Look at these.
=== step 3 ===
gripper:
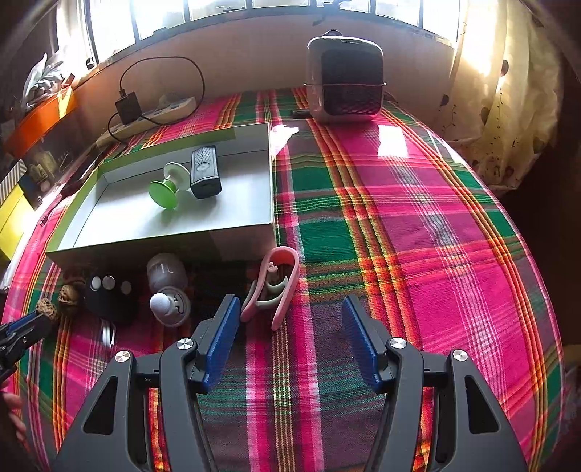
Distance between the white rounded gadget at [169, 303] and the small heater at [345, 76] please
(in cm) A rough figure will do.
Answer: 31
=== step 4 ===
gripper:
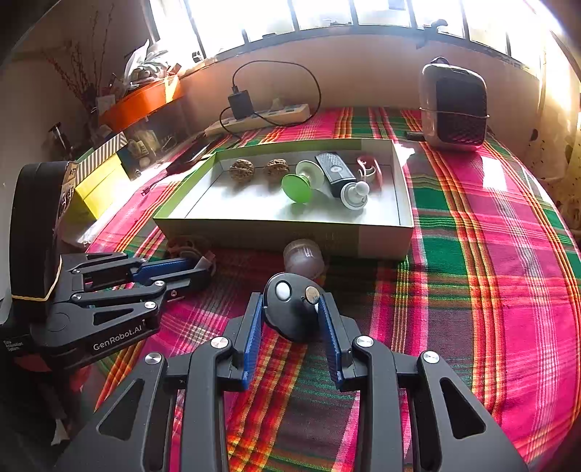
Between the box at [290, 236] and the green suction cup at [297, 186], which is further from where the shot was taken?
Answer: green suction cup
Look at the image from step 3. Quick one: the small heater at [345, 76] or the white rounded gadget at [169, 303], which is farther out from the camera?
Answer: small heater
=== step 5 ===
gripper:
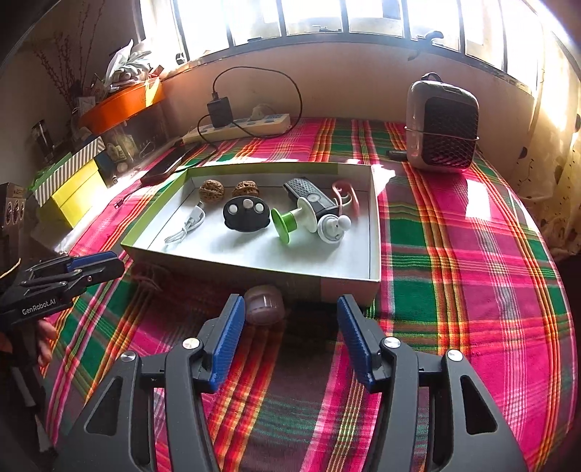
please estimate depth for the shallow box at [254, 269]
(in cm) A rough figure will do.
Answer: 15
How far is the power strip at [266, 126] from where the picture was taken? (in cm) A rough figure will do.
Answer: 40
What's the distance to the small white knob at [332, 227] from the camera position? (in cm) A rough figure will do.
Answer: 18
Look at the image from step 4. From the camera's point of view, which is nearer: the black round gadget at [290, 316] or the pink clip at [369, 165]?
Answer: black round gadget
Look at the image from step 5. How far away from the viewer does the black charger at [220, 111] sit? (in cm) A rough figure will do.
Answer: 42
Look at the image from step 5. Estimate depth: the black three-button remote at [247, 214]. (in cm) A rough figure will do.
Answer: 21
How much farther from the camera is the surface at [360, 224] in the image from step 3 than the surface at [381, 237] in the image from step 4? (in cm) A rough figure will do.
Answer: 3
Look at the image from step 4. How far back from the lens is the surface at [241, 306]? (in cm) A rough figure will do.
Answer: 16
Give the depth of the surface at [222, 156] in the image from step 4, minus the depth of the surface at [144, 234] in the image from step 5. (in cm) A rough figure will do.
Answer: 8
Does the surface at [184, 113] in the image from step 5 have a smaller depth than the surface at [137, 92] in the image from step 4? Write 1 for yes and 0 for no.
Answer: 0
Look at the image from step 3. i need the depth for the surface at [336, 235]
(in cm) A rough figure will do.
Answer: 16
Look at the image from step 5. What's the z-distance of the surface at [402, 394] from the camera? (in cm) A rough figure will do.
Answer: 5
